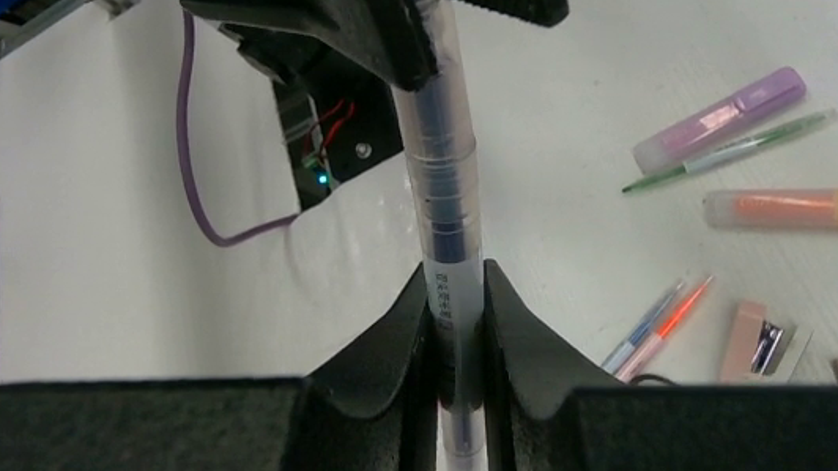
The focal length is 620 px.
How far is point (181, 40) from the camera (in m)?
0.668
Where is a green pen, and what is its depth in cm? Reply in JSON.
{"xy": [731, 150], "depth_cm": 41.4}
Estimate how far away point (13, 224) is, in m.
0.683
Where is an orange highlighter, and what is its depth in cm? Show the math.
Location: (810, 207)
Edges: (813, 189), (813, 230)
Span in pixels = 230 - 189 = 41 px
True span ≈ 2.5 cm
Depth = focal length × true span / span in pixels = 620 × 2.5 / 41 = 37.8 cm
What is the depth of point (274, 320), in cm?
51.3
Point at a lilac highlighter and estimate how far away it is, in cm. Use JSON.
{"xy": [722, 120], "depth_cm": 41.7}
